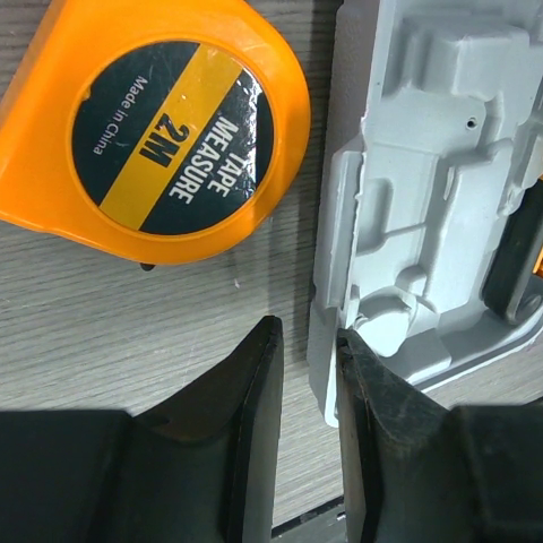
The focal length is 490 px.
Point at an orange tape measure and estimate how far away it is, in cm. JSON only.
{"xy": [138, 157], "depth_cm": 9.6}
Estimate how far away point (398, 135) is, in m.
0.137
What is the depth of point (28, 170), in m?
0.088
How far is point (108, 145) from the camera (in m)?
0.092
